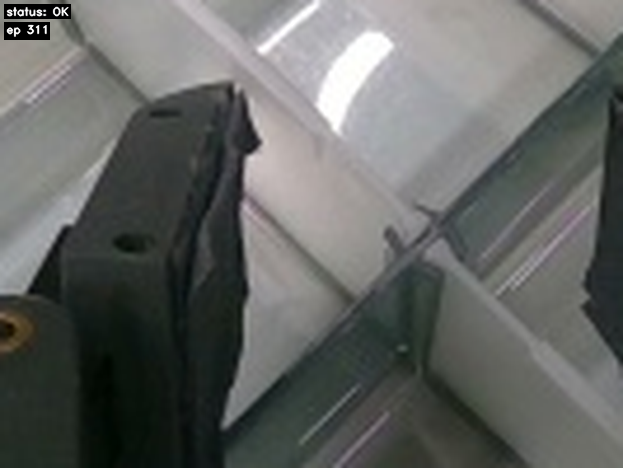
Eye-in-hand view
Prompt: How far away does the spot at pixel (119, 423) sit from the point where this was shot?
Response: around 0.065 metres

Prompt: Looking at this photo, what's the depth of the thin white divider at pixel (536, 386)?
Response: around 0.085 metres

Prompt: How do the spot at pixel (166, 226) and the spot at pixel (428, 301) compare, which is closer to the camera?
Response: the spot at pixel (166, 226)

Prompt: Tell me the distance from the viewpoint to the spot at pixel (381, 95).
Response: around 0.137 metres

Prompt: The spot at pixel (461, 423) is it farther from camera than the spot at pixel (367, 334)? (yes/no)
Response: yes

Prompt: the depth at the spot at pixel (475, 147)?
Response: around 0.134 metres

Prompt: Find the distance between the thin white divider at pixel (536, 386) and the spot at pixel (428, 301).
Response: around 0.012 metres

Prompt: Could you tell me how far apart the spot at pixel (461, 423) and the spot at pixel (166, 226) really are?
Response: around 0.065 metres

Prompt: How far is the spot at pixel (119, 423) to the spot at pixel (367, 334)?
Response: around 0.028 metres

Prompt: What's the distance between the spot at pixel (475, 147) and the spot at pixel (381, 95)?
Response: around 0.015 metres

